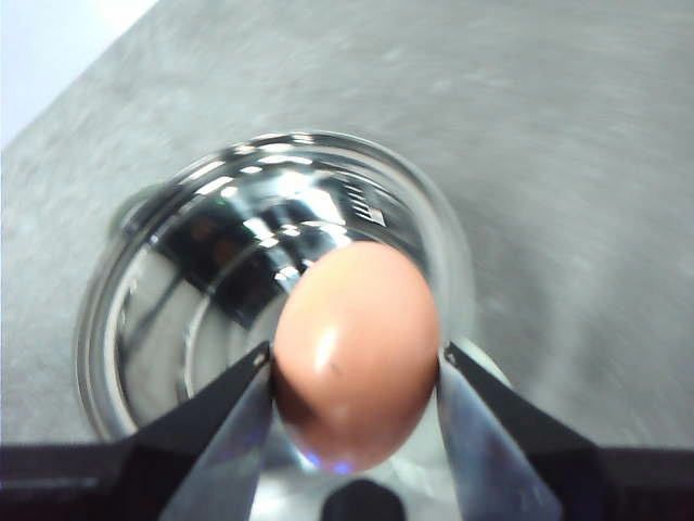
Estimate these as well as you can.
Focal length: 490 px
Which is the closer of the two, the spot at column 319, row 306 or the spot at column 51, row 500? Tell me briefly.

The closer one is the spot at column 51, row 500.

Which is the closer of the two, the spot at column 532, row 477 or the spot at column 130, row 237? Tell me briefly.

The closer one is the spot at column 532, row 477.

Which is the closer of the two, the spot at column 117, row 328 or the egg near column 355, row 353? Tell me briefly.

The closer one is the egg near column 355, row 353.

